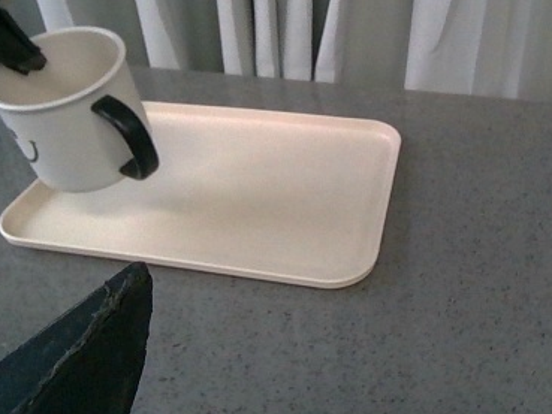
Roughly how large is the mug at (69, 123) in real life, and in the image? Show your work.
Real span ≈ 12.3 cm
Edges: (42, 35), (90, 189)
Apparent span = √((90 - 42)² + (189 - 35)²) = 161 px
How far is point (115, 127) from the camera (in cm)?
41.6
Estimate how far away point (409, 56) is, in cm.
66.3
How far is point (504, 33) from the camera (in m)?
0.625
